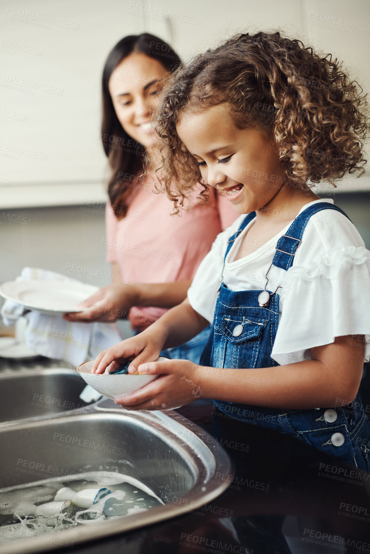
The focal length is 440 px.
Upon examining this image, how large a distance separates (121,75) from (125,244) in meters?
0.60

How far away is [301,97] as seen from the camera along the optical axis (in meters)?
0.74

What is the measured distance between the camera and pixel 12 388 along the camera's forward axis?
1115mm

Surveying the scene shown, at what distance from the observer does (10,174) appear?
1931 mm

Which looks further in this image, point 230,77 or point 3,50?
point 3,50

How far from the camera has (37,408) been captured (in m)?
1.07

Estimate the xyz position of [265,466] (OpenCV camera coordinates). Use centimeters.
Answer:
(11, 26, 61)

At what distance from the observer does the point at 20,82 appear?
193 cm

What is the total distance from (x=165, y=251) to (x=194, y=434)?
0.91m

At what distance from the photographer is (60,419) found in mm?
872

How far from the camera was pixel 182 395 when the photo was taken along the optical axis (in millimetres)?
673

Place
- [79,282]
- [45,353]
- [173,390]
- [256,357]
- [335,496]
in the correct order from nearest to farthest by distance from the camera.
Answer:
[335,496] → [173,390] → [256,357] → [45,353] → [79,282]

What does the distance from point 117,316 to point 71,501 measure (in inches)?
23.0

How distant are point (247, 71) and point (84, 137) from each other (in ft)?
4.37

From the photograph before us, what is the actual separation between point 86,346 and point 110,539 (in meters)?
0.80

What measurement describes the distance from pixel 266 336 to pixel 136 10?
169 centimetres

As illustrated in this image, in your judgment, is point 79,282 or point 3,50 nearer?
point 79,282

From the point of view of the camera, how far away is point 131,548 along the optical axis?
0.46m

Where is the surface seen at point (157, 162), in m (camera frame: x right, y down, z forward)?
(-0.07, -0.31, 1.18)

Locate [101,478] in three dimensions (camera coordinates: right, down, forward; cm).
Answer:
(-16, 39, 85)

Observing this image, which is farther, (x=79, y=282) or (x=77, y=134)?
(x=77, y=134)

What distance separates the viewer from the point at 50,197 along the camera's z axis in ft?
6.44

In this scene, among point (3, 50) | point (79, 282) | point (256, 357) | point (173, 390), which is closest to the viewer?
point (173, 390)
